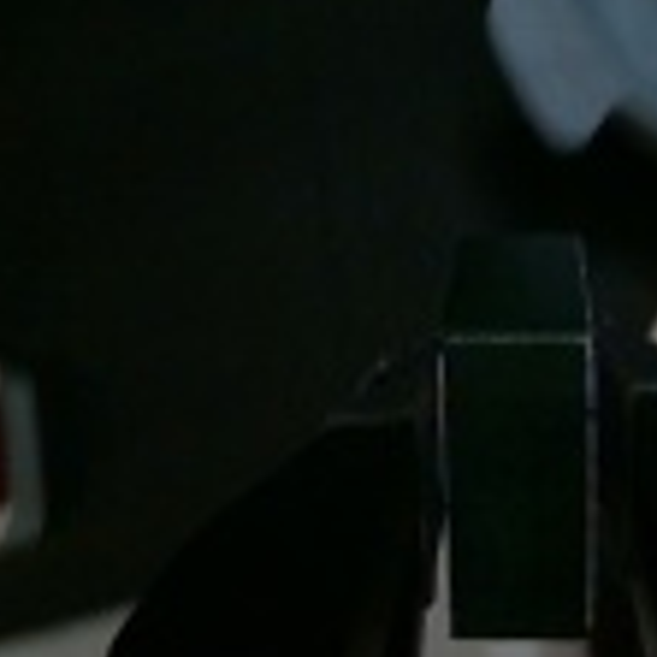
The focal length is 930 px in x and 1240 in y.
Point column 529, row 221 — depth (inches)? ~11.0 inches
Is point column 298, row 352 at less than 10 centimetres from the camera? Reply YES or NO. NO
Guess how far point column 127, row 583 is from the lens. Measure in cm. ~28.5 centimetres
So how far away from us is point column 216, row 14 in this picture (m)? ~0.312 metres
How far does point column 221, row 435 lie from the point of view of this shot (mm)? ~287 millimetres
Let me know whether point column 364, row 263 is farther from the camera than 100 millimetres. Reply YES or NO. YES
